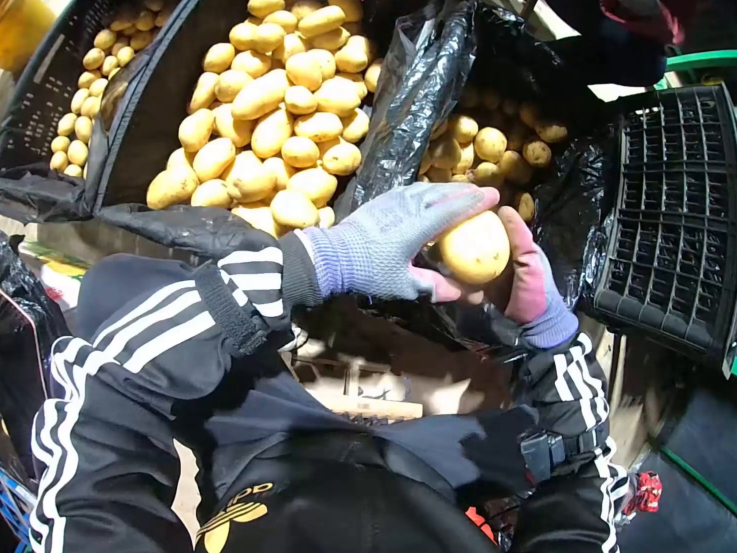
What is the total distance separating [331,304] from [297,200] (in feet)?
0.899

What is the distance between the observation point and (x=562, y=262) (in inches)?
19.05

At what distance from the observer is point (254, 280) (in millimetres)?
194

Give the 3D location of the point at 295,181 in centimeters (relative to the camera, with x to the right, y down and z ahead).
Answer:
(-12.3, -16.4, 50.3)

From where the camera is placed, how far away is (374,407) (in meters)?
0.480

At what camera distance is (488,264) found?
0.234 meters

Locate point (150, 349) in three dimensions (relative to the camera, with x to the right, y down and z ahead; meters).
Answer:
(-0.142, 0.046, 0.161)

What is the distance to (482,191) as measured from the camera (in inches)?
9.08

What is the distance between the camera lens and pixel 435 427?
0.395m

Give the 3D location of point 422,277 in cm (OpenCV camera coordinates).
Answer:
(4.3, 0.1, 24.5)

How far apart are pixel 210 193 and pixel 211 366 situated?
1.183 ft

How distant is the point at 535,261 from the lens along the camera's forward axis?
0.244 meters

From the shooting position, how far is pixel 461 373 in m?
0.758

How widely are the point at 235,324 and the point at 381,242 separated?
12.0cm

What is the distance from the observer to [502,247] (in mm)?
239
